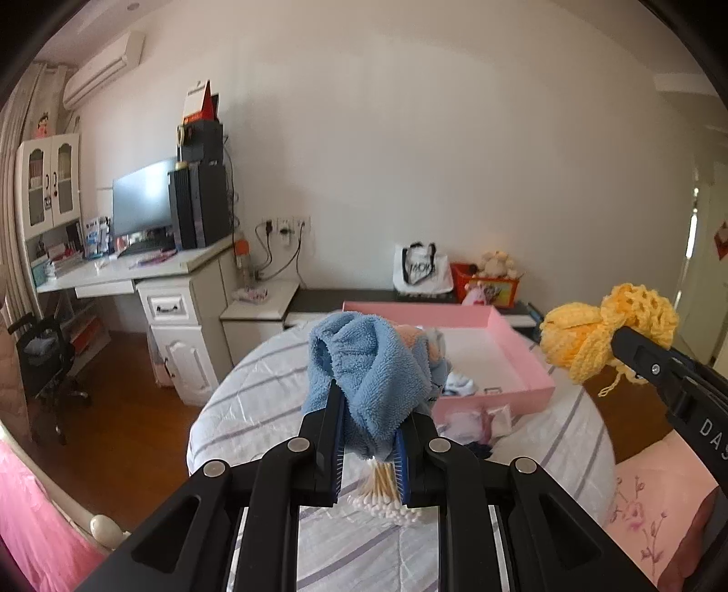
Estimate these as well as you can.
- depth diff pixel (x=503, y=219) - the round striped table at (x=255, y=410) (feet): 3.7
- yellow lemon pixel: not in frame
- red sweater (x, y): not in the image
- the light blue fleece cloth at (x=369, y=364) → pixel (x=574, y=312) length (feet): 0.6
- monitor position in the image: (x=141, y=205)
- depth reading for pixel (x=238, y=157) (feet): 4.1
